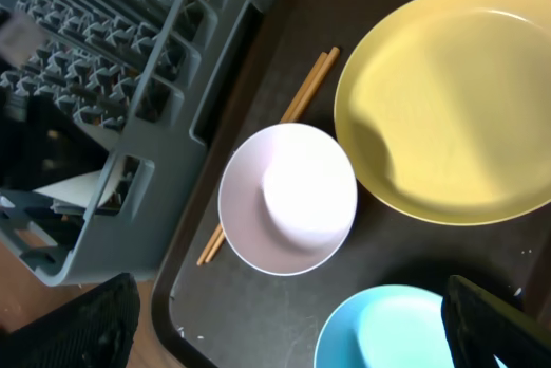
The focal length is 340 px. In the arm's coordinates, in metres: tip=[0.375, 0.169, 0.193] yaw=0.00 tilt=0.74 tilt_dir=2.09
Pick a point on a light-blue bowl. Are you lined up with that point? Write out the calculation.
Light-blue bowl: pixel (381, 335)
Going straight down, the gripper lands at: (390, 268)
Offset right in the picture ≈ -0.009 m
Offset up in the picture ≈ -0.051 m
Picture right, in the arm's axes = (cos(yaw), sin(yaw)) = (cos(0.00), sin(0.00)) = (1.000, 0.000)
Picture up, in the arm's axes = (-sin(yaw), cos(yaw)) = (0.000, 1.000)
Move = offset right × picture right + offset up × picture up = -0.009 × (1.000, 0.000) + (-0.051) × (0.000, 1.000) = (-0.009, -0.051) m
Goal = tip + move = (0.375, 0.169) + (-0.009, -0.051) = (0.366, 0.118) m
Length of the move = √((-0.009)² + (-0.051)²) = 0.052 m
Lined up (within 0.02 m)? 0.052 ≥ 0.02, so no
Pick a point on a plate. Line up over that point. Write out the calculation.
Plate: pixel (475, 106)
Going straight down, the gripper lands at: (390, 268)
Offset right in the picture ≈ 0.071 m
Offset up in the picture ≈ 0.123 m
Picture right, in the arm's axes = (cos(yaw), sin(yaw)) = (cos(0.00), sin(0.00)) = (1.000, 0.000)
Picture up, in the arm's axes = (-sin(yaw), cos(yaw)) = (0.000, 1.000)
Move = offset right × picture right + offset up × picture up = 0.071 × (1.000, 0.000) + 0.123 × (0.000, 1.000) = (0.071, 0.123) m
Goal = tip + move = (0.375, 0.169) + (0.071, 0.123) = (0.446, 0.292) m
Length of the move = √(0.071² + 0.123²) = 0.142 m
Lined up before the move (within 0.02 m)? 0.142 ≥ 0.02, so no
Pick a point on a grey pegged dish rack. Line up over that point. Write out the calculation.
Grey pegged dish rack: pixel (131, 63)
Going straight down, the gripper lands at: (390, 268)
Offset right in the picture ≈ -0.291 m
Offset up in the picture ≈ 0.234 m
Picture right, in the arm's axes = (cos(yaw), sin(yaw)) = (cos(0.00), sin(0.00)) = (1.000, 0.000)
Picture up, in the arm's axes = (-sin(yaw), cos(yaw)) = (0.000, 1.000)
Move = offset right × picture right + offset up × picture up = -0.291 × (1.000, 0.000) + 0.234 × (0.000, 1.000) = (-0.291, 0.234) m
Goal = tip + move = (0.375, 0.169) + (-0.291, 0.234) = (0.084, 0.403) m
Length of the move = √((-0.291)² + 0.234²) = 0.373 m
Lined up before the move (within 0.02 m)? 0.373 ≥ 0.02, so no
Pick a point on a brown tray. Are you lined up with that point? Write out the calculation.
Brown tray: pixel (248, 316)
Going straight down, the gripper lands at: (390, 268)
Offset right in the picture ≈ -0.129 m
Offset up in the picture ≈ -0.047 m
Picture right, in the arm's axes = (cos(yaw), sin(yaw)) = (cos(0.00), sin(0.00)) = (1.000, 0.000)
Picture up, in the arm's axes = (-sin(yaw), cos(yaw)) = (0.000, 1.000)
Move = offset right × picture right + offset up × picture up = -0.129 × (1.000, 0.000) + (-0.047) × (0.000, 1.000) = (-0.129, -0.047) m
Goal = tip + move = (0.375, 0.169) + (-0.129, -0.047) = (0.246, 0.122) m
Length of the move = √((-0.129)² + (-0.047)²) = 0.137 m
Lined up (within 0.02 m)? 0.137 ≥ 0.02, so no
